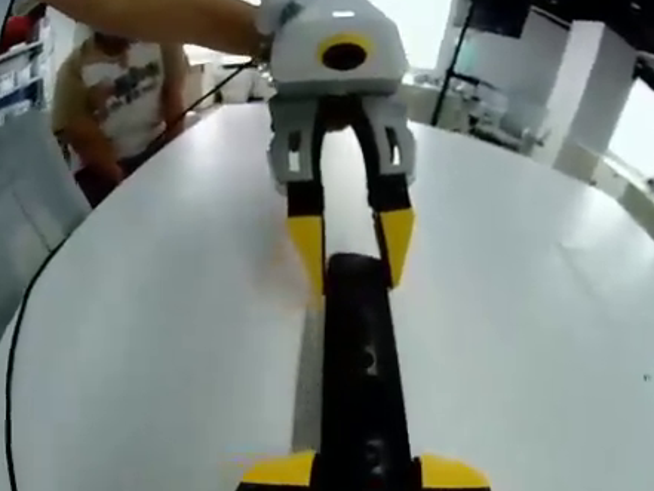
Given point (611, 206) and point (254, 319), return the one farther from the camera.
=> point (611, 206)
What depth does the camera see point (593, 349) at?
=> 201 millimetres
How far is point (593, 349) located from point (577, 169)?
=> 3445 millimetres
